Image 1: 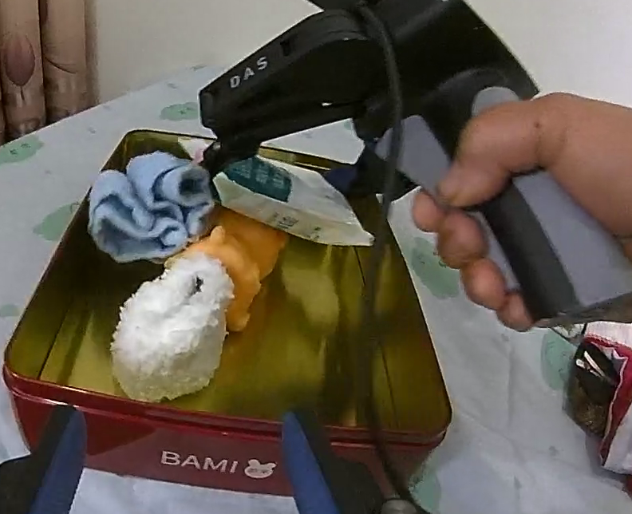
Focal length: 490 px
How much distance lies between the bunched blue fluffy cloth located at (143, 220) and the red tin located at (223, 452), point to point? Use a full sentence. A string stretched from the bunched blue fluffy cloth located at (143, 220) to the red tin located at (223, 452) would measure 4.8 inches.
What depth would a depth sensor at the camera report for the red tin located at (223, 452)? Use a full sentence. From the lens, the red tin located at (223, 452) is about 6.7 inches away.
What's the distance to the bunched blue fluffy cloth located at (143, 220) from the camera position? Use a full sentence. Judging by eye, the bunched blue fluffy cloth located at (143, 220) is 9.1 inches from the camera.
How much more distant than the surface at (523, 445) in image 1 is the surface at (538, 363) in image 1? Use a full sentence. From the camera, the surface at (538, 363) in image 1 is more distant than the surface at (523, 445) in image 1 by 2.5 inches.
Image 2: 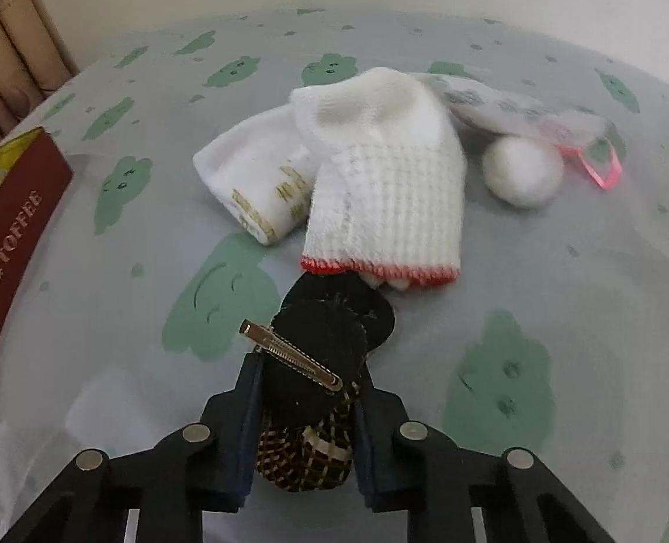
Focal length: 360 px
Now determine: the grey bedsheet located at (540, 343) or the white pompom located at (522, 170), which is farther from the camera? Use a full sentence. Of the grey bedsheet located at (540, 343) and the white pompom located at (522, 170), the more remote from the camera is the white pompom.
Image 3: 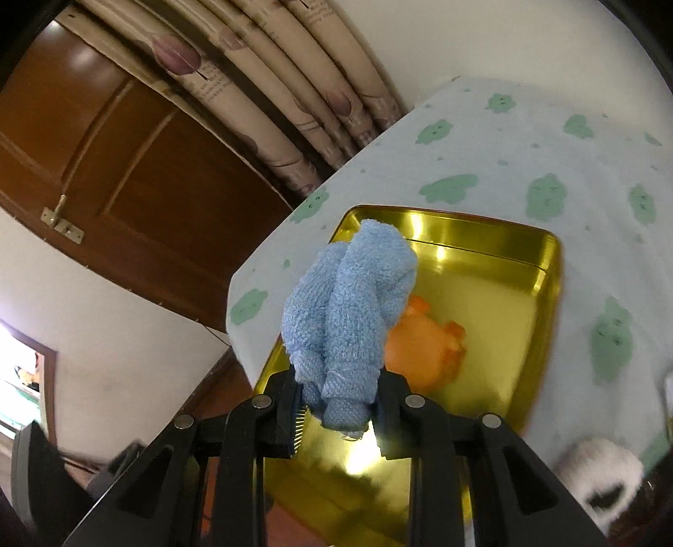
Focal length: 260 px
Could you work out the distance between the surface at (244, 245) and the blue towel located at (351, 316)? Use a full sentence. The direct distance between the surface at (244, 245) and the blue towel located at (351, 316) works out to 30.5 inches.
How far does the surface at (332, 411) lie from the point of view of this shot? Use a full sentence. The picture puts the surface at (332, 411) at a depth of 3.3 inches.
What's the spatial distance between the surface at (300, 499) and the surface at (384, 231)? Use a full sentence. The vector from the surface at (300, 499) to the surface at (384, 231) has a length of 8.3 inches.
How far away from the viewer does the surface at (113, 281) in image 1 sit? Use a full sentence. The camera sees the surface at (113, 281) in image 1 at a depth of 10.4 inches.
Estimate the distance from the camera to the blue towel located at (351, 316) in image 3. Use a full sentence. The depth of the blue towel located at (351, 316) in image 3 is 3.6 inches.
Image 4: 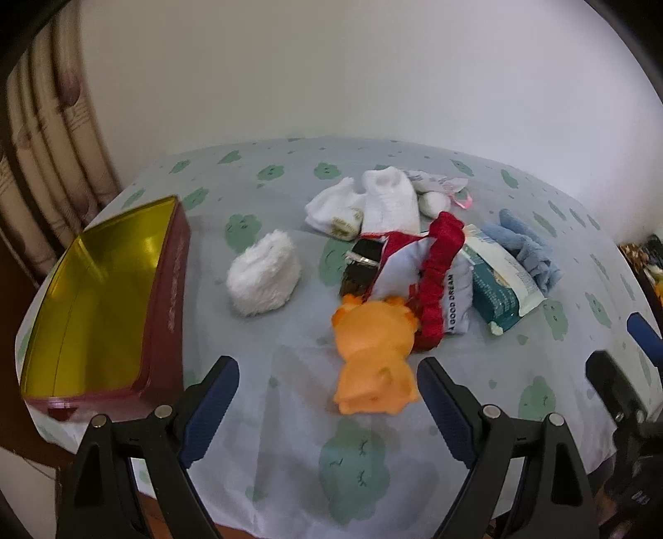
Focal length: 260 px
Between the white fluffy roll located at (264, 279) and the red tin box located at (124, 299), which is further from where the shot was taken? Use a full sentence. From the camera's viewpoint, the farther of the red tin box located at (124, 299) and the white fluffy roll located at (264, 279) is the red tin box.
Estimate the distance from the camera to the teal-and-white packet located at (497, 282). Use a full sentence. The teal-and-white packet located at (497, 282) has a depth from the camera of 8.2 inches.
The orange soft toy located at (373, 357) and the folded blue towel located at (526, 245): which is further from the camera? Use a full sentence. As for the orange soft toy located at (373, 357) and the folded blue towel located at (526, 245), the farther away is the folded blue towel.
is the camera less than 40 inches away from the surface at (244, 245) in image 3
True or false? true
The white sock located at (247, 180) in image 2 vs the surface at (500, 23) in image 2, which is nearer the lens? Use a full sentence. Checking the white sock located at (247, 180) in image 2 against the surface at (500, 23) in image 2, the one with less depth is the white sock located at (247, 180) in image 2.
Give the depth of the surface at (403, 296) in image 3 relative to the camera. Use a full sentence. The distance between the camera and the surface at (403, 296) in image 3 comes out to 4.3 inches.
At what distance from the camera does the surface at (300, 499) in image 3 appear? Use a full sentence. The surface at (300, 499) in image 3 appears at a camera distance of 6.3 inches.
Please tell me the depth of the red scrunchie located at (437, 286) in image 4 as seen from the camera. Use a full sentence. The red scrunchie located at (437, 286) in image 4 has a depth from the camera of 7.5 inches.
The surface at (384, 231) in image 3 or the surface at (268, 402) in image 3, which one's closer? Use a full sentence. Of the surface at (268, 402) in image 3 and the surface at (384, 231) in image 3, the one in front from the camera's view is the surface at (268, 402) in image 3.
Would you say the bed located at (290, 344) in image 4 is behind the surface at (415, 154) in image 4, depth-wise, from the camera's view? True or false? false
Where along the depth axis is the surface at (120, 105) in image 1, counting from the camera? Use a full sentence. The surface at (120, 105) in image 1 appears at a camera distance of 19.2 inches.
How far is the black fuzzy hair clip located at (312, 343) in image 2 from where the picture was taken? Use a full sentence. The camera sees the black fuzzy hair clip located at (312, 343) in image 2 at a depth of 4.2 inches.
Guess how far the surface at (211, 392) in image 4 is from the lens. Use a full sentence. The distance between the camera and the surface at (211, 392) in image 4 comes out to 3.1 inches.
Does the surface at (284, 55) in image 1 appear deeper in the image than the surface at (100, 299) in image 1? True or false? false
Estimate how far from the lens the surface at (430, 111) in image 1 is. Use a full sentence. The depth of the surface at (430, 111) in image 1 is 7.8 inches.
